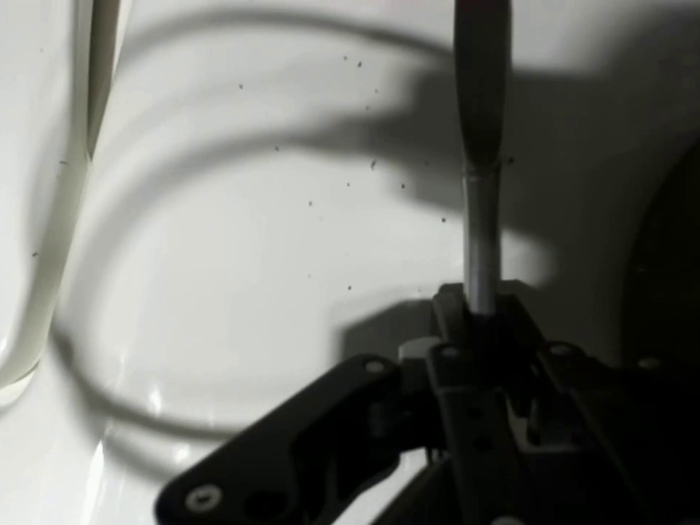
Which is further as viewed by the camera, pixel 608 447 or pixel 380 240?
pixel 380 240

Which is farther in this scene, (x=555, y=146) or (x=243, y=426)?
(x=555, y=146)

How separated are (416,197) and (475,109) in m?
0.038

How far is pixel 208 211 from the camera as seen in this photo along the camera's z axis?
168 mm

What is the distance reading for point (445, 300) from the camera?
0.520 feet

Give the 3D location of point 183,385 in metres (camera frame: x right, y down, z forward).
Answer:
(-0.050, 0.037, 0.164)

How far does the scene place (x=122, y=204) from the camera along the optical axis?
169 millimetres

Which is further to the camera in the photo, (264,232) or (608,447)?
(264,232)

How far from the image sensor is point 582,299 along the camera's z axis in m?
0.189

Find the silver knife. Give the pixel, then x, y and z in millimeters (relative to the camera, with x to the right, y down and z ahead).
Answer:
(483, 241), at (39, -6, 153)

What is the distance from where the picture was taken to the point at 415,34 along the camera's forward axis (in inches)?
7.15

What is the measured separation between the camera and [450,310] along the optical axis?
0.496ft

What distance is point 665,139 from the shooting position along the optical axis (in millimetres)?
198

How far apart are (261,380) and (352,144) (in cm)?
8.1

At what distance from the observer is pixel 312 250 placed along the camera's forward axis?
0.172 m

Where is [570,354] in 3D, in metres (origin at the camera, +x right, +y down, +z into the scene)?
(0.052, 0.022, 0.123)

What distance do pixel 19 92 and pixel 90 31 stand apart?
3.0 centimetres

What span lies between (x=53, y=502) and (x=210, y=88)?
131 mm
